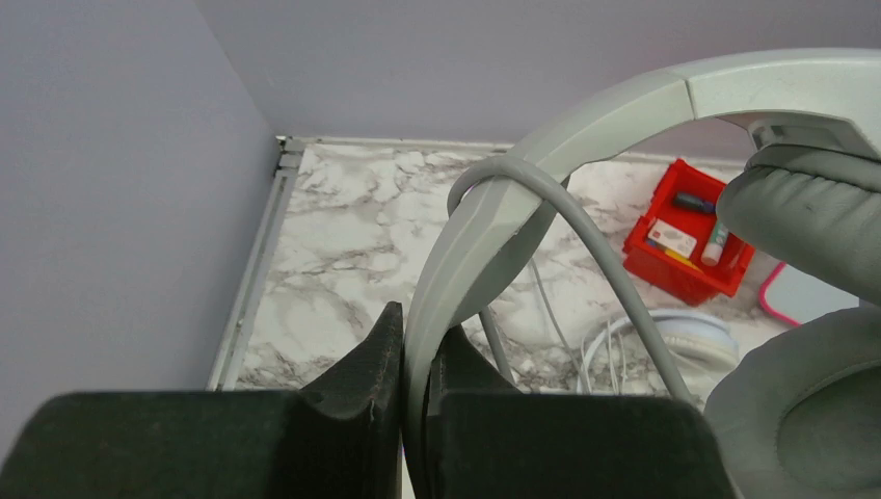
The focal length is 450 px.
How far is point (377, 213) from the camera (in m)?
0.633
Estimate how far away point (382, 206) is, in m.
0.638
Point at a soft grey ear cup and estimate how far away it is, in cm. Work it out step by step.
Location: (799, 205)
Opposite edges: (793, 265), (846, 155)
Size in pixels = √((846 − 793)² + (265 − 155)²) = 122 px
Actual size ≈ 2.6 cm
Distance from the camera = focal length × actual size / size in pixels = 450 × 2.6 / 122 = 9.6 cm
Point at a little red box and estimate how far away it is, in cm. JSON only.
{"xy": [689, 283], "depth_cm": 51.4}
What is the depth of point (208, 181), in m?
0.561
